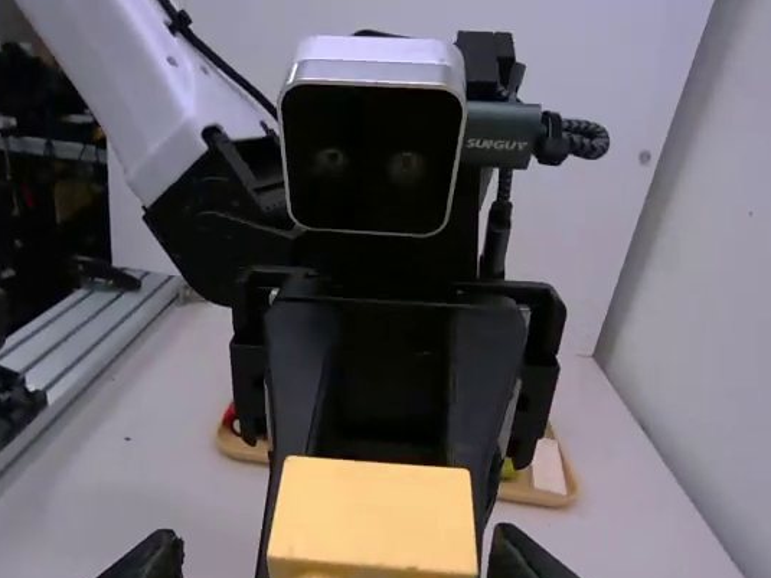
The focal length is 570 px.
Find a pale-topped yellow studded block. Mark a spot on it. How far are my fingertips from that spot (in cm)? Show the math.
Where the fingertips would meet: pixel (337, 558), depth ~ 9.5 cm
Pale-topped yellow studded block: pixel (371, 547), depth ~ 8.7 cm
Forward = object depth - fingertip depth = 8.7 - 9.5 = -0.8 cm
Right of the fingertips ~ 0.5 cm
Down from the fingertips ~ -0.5 cm
Straight-line distance = sqrt(forward**2 + right**2 + down**2) = sqrt((-0.8)**2 + 0.5**2 + (-0.5)**2) = 1.1 cm
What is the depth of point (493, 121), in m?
0.137
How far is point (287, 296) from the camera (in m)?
0.163
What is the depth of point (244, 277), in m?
0.183
